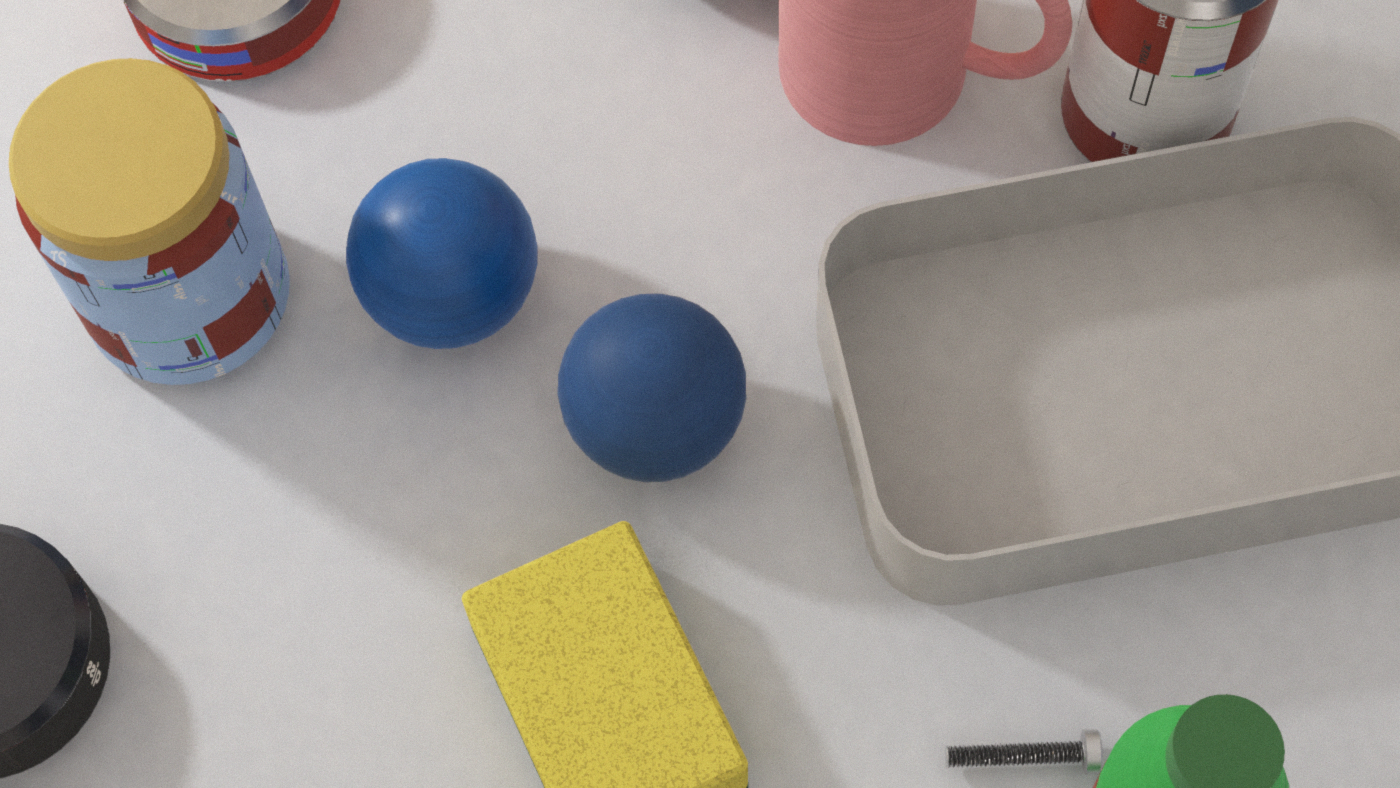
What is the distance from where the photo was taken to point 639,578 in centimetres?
80.9

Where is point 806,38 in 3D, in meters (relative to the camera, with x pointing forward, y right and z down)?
(0.865, 0.039, -0.129)

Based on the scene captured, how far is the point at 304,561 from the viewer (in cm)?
85.0

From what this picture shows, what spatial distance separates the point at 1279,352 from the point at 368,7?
0.378m

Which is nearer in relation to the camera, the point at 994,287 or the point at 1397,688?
the point at 1397,688

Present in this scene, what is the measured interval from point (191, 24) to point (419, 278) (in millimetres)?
157

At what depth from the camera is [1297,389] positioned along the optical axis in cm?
86.4

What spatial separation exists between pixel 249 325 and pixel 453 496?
0.096 meters

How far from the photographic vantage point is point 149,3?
0.905 meters

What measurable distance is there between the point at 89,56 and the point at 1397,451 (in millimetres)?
522

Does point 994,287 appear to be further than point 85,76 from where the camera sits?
Yes

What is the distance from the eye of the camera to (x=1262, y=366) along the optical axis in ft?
2.847

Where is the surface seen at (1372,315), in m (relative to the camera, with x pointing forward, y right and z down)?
(0.875, 0.248, -0.029)

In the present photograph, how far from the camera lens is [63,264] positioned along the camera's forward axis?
79.5cm

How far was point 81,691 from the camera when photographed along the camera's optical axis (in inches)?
31.82

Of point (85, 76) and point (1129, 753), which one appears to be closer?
point (1129, 753)

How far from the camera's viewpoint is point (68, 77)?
2.628 ft
